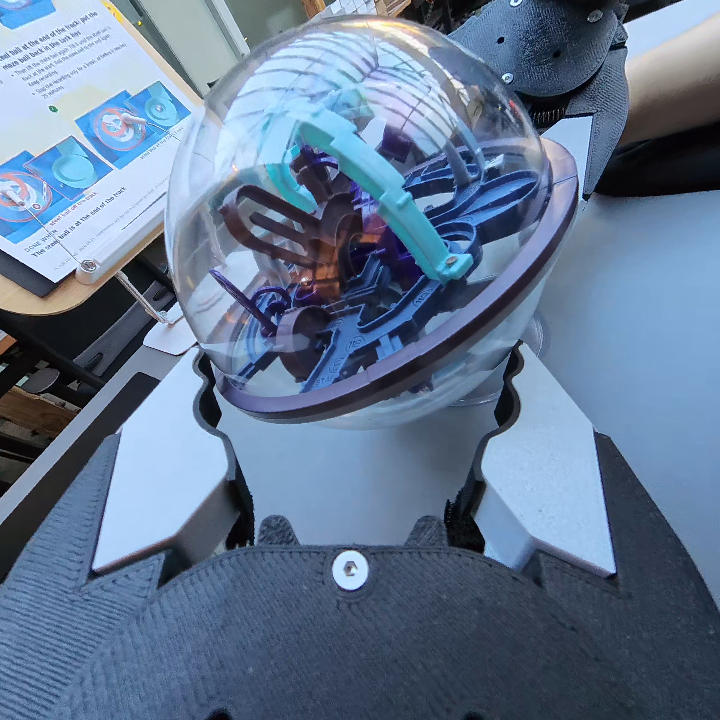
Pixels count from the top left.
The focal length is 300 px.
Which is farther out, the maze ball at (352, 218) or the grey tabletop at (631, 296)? the grey tabletop
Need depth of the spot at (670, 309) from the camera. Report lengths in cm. 17.6 cm
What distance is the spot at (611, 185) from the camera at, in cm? 24.3 cm
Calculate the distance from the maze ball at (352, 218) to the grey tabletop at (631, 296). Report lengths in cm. 20.1 cm
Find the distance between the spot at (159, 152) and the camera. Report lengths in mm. 360 mm
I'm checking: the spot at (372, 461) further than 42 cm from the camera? no
